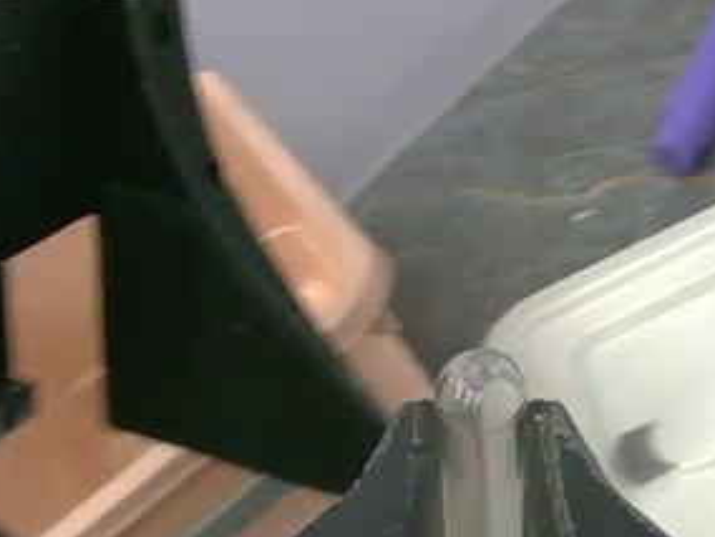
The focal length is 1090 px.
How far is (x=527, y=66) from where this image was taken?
722mm

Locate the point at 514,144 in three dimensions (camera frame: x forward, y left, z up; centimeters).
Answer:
(66.4, -9.9, 7.5)

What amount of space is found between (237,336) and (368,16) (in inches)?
23.02

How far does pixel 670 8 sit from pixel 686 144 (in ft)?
0.57

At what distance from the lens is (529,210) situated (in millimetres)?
608

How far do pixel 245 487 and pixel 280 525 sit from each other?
3.2 cm

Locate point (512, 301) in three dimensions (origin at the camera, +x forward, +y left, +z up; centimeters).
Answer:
(56.1, -8.2, -1.7)

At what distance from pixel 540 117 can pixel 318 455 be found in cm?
47.1

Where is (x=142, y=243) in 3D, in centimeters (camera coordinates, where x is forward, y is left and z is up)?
(23.5, 4.4, 0.5)

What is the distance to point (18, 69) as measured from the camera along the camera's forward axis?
0.21 metres

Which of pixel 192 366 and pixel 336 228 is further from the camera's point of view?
pixel 336 228

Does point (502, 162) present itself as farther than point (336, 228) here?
Yes

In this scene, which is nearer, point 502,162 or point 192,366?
point 192,366

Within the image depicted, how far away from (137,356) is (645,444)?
26.4 cm

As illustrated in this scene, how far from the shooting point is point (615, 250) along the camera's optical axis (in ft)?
1.79

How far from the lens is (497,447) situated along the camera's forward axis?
14.2 centimetres

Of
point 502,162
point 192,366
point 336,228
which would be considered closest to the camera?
point 192,366

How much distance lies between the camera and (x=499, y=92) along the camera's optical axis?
71.9 cm

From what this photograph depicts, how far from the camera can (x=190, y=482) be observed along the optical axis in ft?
1.23

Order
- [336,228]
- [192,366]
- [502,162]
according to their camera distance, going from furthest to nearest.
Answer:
[502,162]
[336,228]
[192,366]

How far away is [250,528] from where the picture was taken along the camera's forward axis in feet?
1.28

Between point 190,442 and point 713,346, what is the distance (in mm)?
287

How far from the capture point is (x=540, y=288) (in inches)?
21.96
